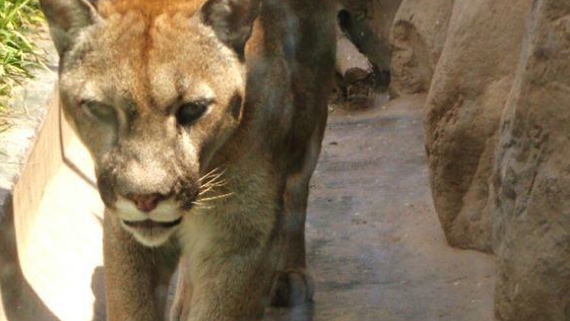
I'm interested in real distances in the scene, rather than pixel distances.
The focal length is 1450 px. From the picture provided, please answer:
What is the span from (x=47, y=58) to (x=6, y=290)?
1991mm

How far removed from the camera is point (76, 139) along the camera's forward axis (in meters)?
7.52

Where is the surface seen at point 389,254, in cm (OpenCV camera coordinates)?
(50, 45, 697)

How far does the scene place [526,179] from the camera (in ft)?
18.4

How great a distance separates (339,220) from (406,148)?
40.3 inches

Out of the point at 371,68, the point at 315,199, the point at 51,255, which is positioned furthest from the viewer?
the point at 371,68

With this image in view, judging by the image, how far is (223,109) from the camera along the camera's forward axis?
195 inches

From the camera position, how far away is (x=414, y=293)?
646 centimetres

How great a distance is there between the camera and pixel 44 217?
6.46 metres

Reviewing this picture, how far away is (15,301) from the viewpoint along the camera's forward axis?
18.4 feet

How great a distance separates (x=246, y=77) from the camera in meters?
5.28

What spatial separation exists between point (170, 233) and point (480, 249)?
223 cm

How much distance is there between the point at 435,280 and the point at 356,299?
372 millimetres

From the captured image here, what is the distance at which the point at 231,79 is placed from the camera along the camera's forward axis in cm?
505

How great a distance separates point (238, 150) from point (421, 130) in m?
3.47

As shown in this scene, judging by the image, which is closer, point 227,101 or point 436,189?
point 227,101

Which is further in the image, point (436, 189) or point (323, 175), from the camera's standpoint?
point (323, 175)

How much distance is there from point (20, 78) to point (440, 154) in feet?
6.68

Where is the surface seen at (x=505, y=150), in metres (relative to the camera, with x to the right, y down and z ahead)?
(0.88, -0.04, 5.80)

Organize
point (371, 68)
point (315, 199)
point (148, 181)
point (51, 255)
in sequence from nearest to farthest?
point (148, 181) < point (51, 255) < point (315, 199) < point (371, 68)

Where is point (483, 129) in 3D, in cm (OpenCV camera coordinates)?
(90, -14, 656)

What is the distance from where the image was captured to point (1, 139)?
616 centimetres

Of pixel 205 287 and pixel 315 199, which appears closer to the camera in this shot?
pixel 205 287
